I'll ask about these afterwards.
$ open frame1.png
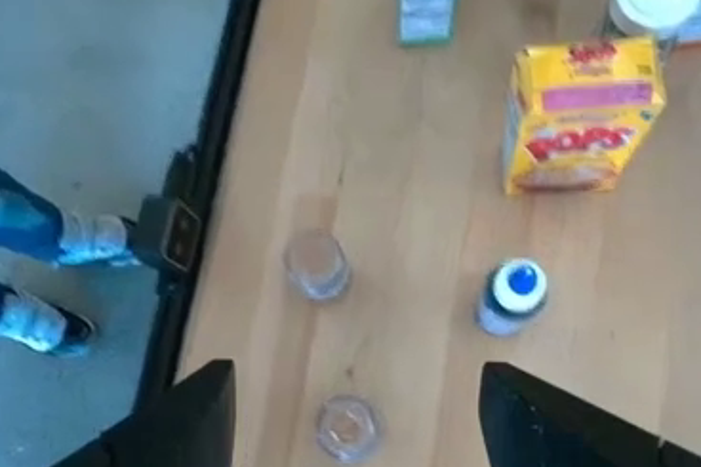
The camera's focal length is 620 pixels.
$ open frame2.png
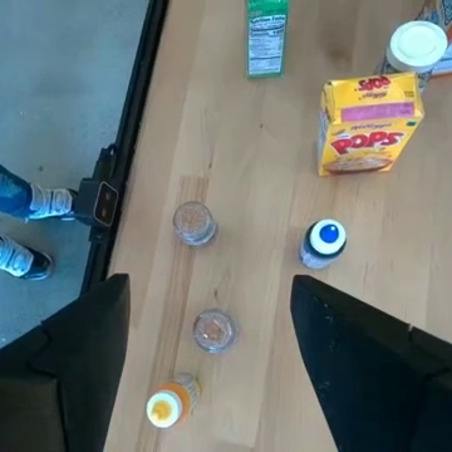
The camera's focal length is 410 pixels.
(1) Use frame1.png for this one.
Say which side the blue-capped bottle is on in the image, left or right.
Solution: right
